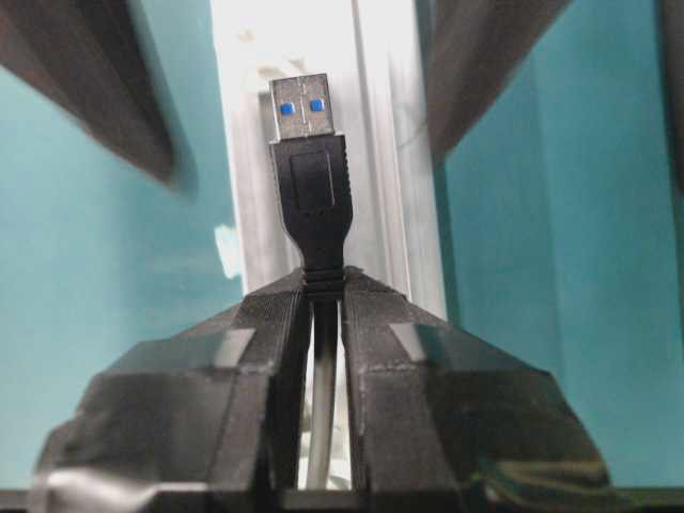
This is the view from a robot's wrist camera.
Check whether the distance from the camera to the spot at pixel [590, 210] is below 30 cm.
Yes.

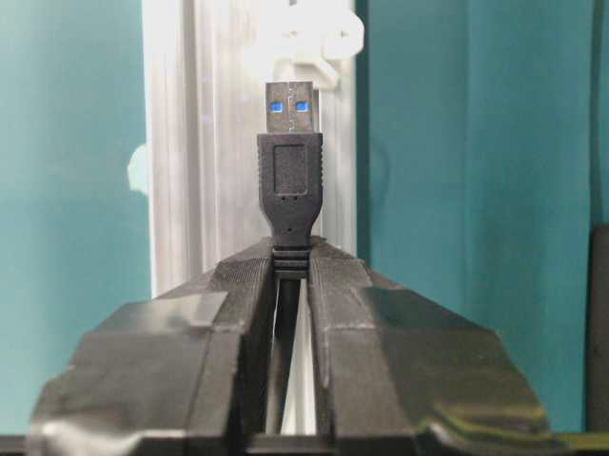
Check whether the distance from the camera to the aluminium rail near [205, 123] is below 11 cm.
No.

